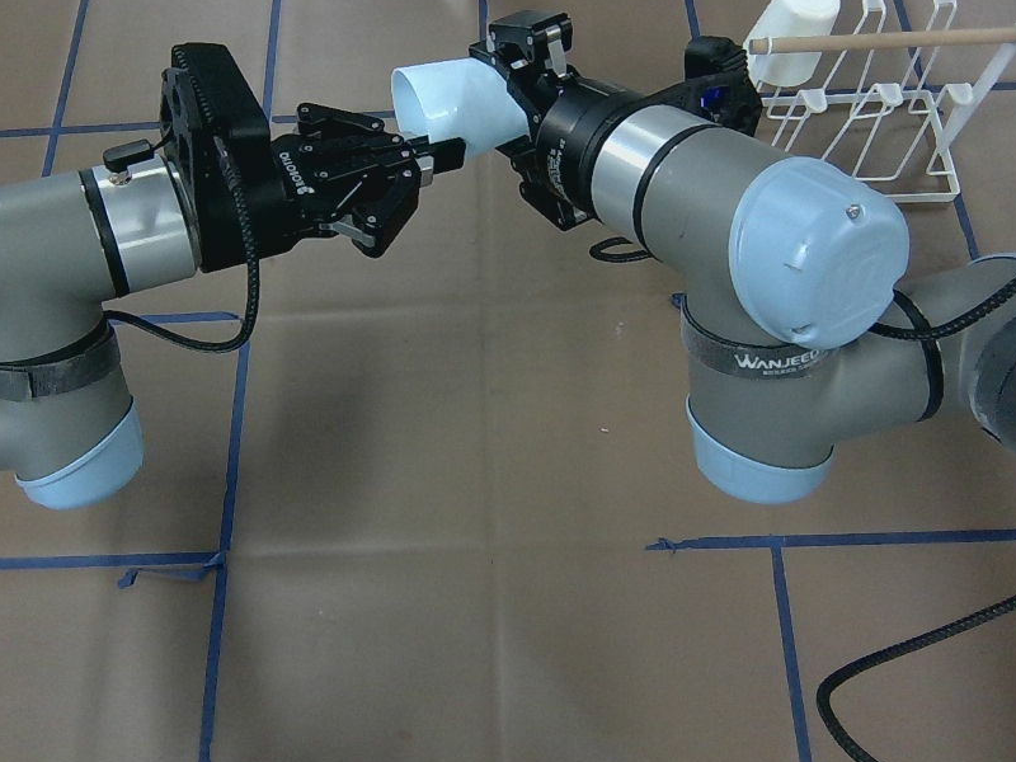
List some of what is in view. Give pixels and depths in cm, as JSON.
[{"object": "cream white ikea cup", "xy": [804, 5], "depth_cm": 81.7}, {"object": "white cup drying rack", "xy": [935, 132], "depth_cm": 92.5}]
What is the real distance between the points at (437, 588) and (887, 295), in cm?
49.8
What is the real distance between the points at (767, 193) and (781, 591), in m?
0.495
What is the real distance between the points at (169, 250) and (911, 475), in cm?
66.3
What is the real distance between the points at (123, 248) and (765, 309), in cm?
33.4
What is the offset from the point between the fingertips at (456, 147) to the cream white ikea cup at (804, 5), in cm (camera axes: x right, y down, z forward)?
31.7, -17.4, 22.3
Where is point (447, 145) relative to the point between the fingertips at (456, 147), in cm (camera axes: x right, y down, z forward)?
-0.6, 0.1, -1.5
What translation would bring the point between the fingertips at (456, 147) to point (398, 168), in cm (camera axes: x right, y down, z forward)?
-3.7, 1.9, -3.2
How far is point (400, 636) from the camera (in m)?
0.765
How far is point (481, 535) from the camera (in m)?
0.796
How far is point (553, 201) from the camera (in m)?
0.595
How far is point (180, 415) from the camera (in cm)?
86.0
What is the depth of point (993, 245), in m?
0.878
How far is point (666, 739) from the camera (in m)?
0.716
